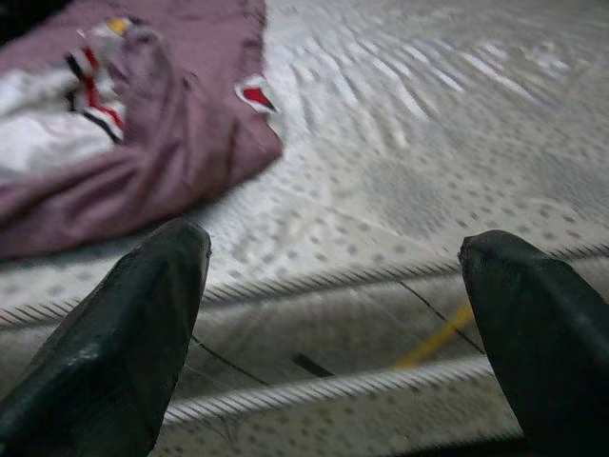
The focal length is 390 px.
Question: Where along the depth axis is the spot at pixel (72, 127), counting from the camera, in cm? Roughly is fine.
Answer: 30 cm

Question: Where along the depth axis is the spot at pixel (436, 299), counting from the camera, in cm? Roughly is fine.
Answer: 25 cm

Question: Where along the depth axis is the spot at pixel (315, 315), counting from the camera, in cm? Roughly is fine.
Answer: 24 cm

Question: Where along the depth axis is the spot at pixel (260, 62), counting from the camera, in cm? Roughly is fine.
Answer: 58 cm

